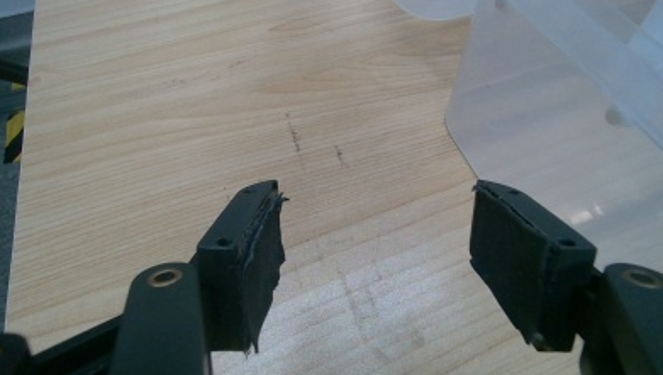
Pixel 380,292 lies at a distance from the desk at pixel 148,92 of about 18.7 cm.
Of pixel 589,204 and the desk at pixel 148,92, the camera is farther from the desk at pixel 148,92.
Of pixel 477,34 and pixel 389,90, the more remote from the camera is pixel 389,90.
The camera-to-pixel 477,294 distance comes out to 16.2 cm.
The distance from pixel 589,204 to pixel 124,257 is 20.1 cm.
